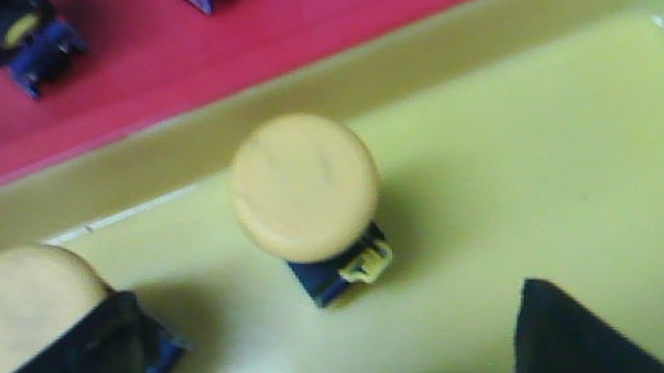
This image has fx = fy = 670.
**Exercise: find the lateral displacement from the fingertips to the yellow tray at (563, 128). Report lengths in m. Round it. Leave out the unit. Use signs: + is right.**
+0.08

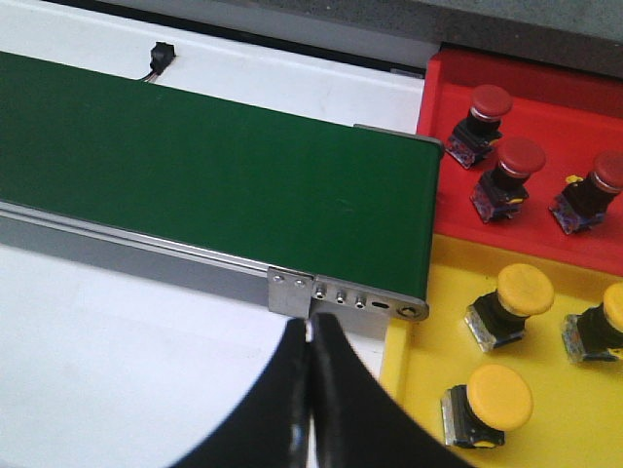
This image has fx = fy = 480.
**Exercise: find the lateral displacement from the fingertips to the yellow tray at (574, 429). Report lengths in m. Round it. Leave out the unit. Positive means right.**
+0.19

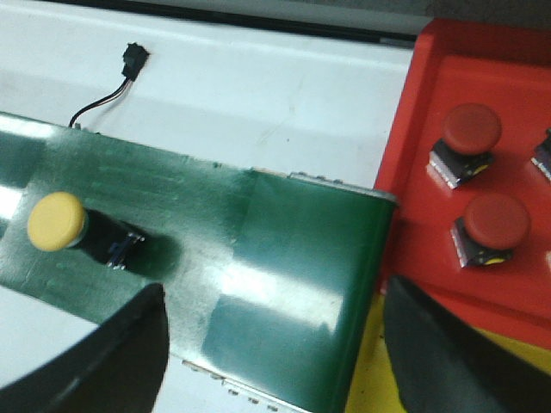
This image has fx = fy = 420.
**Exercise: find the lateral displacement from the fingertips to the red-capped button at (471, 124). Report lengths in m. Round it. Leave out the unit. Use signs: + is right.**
+0.13

